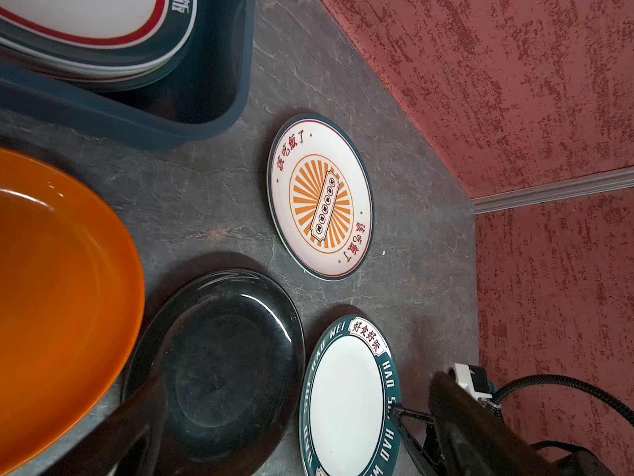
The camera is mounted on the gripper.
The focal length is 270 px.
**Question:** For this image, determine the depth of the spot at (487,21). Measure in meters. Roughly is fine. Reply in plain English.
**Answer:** The spot at (487,21) is at a depth of 0.41 m.

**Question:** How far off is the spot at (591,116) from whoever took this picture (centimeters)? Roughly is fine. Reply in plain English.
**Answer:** In this image, the depth of the spot at (591,116) is roughly 54 cm.

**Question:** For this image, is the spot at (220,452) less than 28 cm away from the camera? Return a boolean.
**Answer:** true

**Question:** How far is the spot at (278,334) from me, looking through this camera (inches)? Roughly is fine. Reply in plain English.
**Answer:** From where the picture was taken, the spot at (278,334) is about 10 in away.

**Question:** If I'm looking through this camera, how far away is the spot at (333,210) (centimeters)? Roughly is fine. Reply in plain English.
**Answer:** From the lens, the spot at (333,210) is about 33 cm away.

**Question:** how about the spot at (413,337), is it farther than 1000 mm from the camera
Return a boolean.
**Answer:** false

